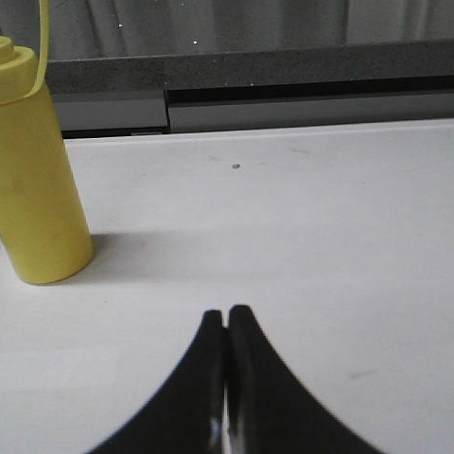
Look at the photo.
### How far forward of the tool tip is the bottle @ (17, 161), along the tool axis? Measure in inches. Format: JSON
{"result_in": 7.4}

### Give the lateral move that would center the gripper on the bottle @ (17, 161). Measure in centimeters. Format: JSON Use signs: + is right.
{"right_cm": -13.6}

